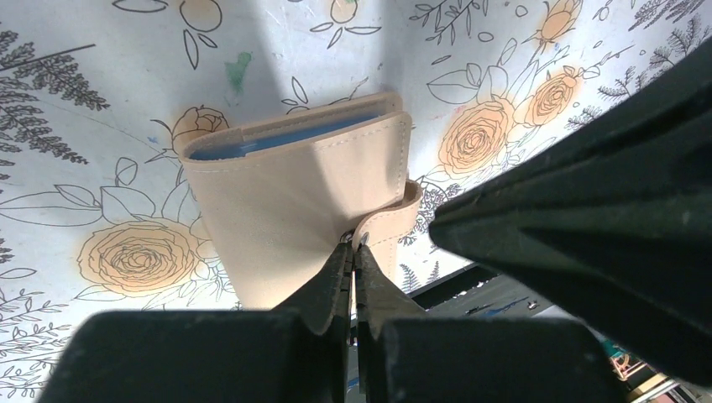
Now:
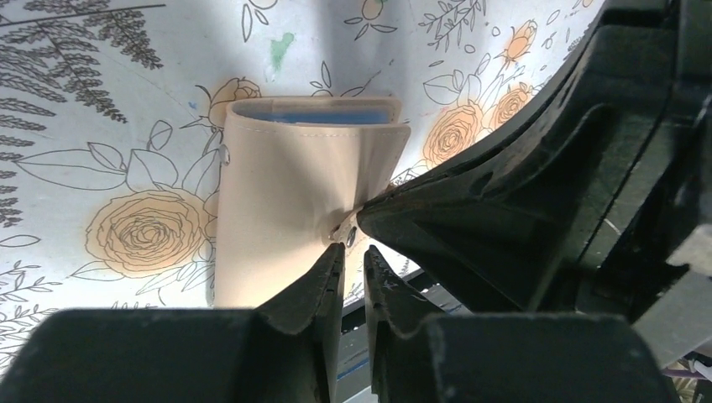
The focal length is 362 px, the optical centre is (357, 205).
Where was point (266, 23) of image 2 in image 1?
[214, 46]
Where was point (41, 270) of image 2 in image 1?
[46, 295]
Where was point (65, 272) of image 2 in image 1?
[68, 296]
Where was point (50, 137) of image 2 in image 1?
[17, 184]
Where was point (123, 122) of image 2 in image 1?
[84, 163]
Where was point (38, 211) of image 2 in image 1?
[26, 248]
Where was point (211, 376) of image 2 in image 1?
on the gripper
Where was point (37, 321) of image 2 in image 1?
[55, 335]
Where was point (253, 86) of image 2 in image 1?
[215, 112]
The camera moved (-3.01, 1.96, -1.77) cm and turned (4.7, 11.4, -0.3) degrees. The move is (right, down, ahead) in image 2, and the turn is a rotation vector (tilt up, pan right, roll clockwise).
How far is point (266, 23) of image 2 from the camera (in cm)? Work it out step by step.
Same point in image 1: (214, 46)
Lens distortion: small
Without the rotation = (214, 46) rotated by (-4.7, -11.4, 0.3) degrees = (130, 65)
Shift in x = 130 − 266 = -136 px
Pixels from centre = 130 − 357 = -227 px
Depth = (focal length × move right − pixels from centre × move ahead) / shift = (362 × (-3.01) − (-227) × (-1.77)) / (-136) = (-1089.62 − 401.79) / (-136) = -1491.41 / (-136) = 11.0 cm
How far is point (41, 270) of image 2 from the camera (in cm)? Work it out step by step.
Same point in image 1: (46, 295)
Lens distortion: small
Without the rotation = (46, 295) rotated by (-4.7, -11.4, 0.3) degrees = (-121, 351)
Shift in x = -121 − 41 = -162 px
Pixels from centre = -121 − 357 = -478 px
Depth = (focal length × move right − pixels from centre × move ahead) / shift = (362 × (-3.01) − (-478) × (-1.77)) / (-162) = (-1089.62 − 846.06) / (-162) = -1935.68 / (-162) = 11.9 cm
